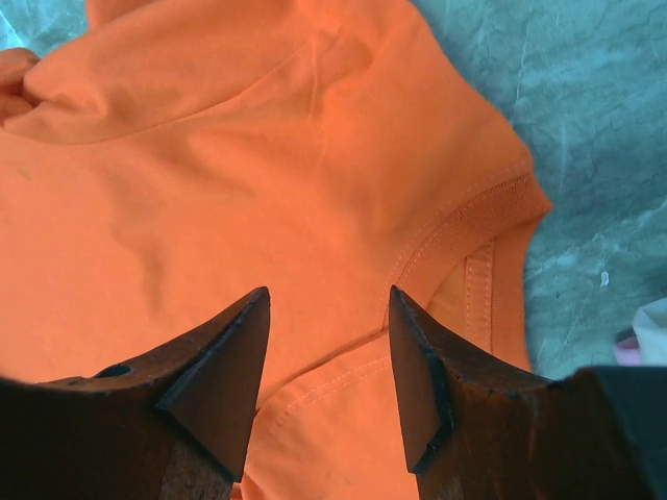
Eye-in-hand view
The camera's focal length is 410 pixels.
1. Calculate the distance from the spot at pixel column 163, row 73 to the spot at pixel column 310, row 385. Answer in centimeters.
Approximately 17.9 centimeters
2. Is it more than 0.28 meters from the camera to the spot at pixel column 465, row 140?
No
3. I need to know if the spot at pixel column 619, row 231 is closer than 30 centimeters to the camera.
Yes
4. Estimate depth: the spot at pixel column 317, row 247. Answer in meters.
Approximately 0.211 meters
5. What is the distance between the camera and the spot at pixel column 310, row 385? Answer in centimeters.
Approximately 24.1 centimeters
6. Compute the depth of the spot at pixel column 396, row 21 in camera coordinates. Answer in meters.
Approximately 0.168 meters
